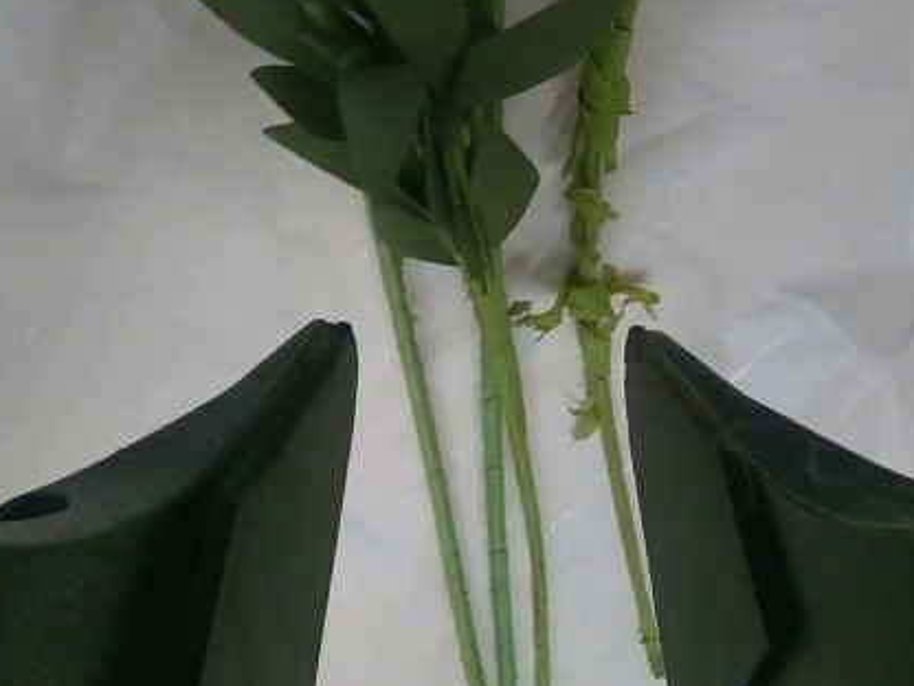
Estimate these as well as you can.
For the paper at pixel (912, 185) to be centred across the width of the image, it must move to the left.
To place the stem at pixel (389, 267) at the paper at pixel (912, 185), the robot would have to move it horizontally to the right in the image.
